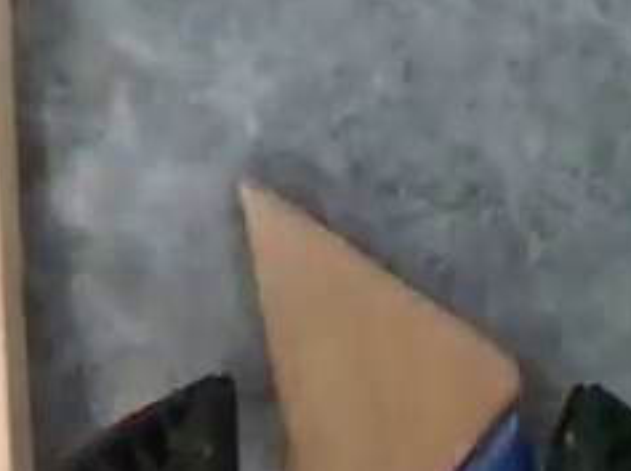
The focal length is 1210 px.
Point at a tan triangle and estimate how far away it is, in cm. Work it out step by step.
Location: (360, 349)
Endpoints: (284, 407), (517, 367)
Size in pixels = √((517 − 284)² + (407 − 367)²) = 236 px
Actual size ≈ 2.3 cm
Distance = focal length × actual size / size in pixels = 1210 × 2.3 / 236 = 11.8 cm
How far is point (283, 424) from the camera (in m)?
0.124
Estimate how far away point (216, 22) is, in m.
0.115
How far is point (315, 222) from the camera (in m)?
0.118
